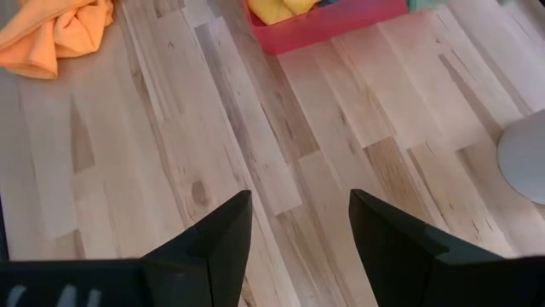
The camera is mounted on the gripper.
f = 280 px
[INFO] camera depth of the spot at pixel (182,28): 38.1 centimetres.
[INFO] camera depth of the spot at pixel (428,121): 31.4 centimetres.
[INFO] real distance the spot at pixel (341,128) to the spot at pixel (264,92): 10.6 centimetres.
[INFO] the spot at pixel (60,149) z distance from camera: 36.0 centimetres.
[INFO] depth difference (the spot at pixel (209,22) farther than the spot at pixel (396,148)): 6.7 centimetres.
